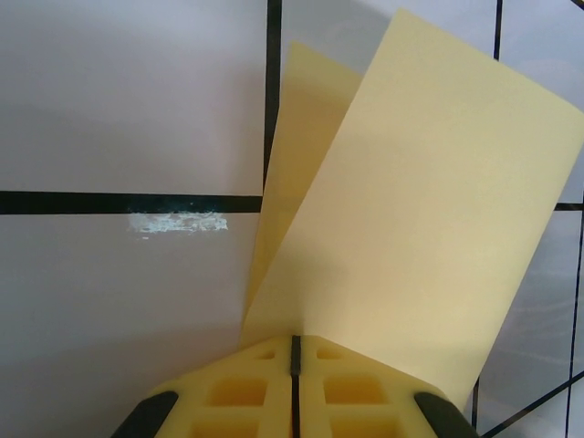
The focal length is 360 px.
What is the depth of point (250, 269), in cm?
8.8
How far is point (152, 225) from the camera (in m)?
0.07
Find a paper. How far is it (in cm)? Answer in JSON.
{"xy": [359, 282], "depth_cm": 9.8}
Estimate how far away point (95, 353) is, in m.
0.07
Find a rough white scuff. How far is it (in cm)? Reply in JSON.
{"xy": [192, 223], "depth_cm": 7.9}
